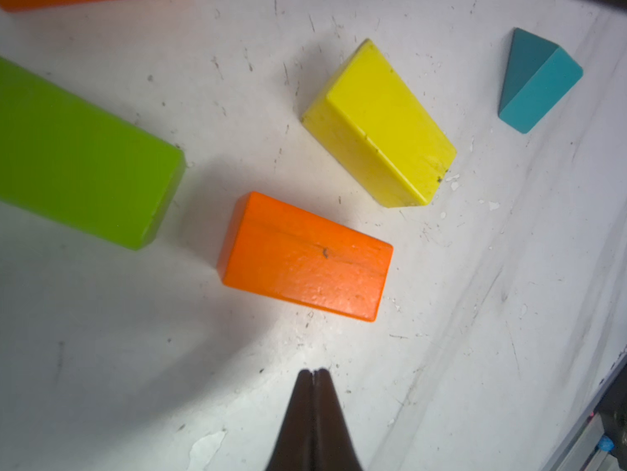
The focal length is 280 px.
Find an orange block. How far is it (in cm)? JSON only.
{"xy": [306, 257], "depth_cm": 9.7}
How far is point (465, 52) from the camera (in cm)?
16.7
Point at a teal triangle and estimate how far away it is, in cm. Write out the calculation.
Pixel: (537, 82)
Opposite edges: (507, 60), (554, 105)
Size in pixels = sqrt((554 - 507)^2 + (105 - 60)^2) = 65 px
Actual size: about 3.9 cm
Depth = focal length * actual size / size in pixels = 280 * 3.9 / 65 = 16.8 cm
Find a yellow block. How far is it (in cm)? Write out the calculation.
Pixel: (382, 122)
Opposite edges: (333, 78), (438, 187)
Size in pixels = sqrt((438 - 333)^2 + (187 - 78)^2) = 151 px
Actual size: about 6.0 cm
Depth = focal length * actual size / size in pixels = 280 * 6.0 / 151 = 11.1 cm
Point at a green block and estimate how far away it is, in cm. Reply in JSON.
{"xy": [43, 153], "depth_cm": 6.9}
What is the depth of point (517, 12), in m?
0.19
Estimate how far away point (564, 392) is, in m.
0.22
